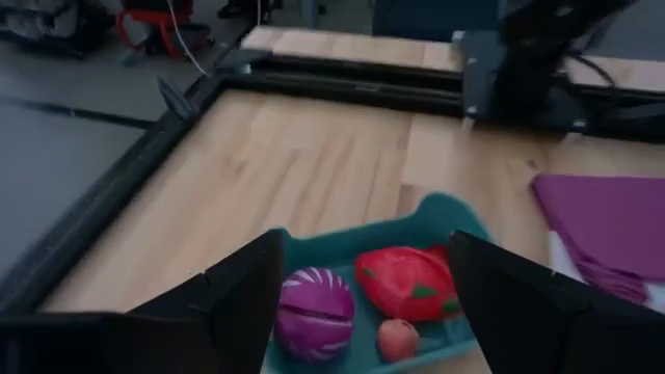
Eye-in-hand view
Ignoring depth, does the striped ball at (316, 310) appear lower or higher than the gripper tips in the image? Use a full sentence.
The striped ball at (316, 310) is lower in the image.

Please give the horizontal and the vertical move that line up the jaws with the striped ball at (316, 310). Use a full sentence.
Before approaching the striped ball at (316, 310), the arm must first move 0.8 inches to the left and 3.2 inches down.

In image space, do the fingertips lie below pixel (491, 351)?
No.

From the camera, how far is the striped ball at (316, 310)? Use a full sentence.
The z-distance from the camera to the striped ball at (316, 310) is 7.9 inches.

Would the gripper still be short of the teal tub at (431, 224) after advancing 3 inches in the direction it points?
Yes

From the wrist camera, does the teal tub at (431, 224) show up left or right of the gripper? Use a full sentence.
With the gripper as reference, the teal tub at (431, 224) sits to the right.

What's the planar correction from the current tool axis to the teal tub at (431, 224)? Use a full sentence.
To line the gripper up with the teal tub at (431, 224) in its own frame, it should move 2.4 inches to the right and 2.1 inches down.

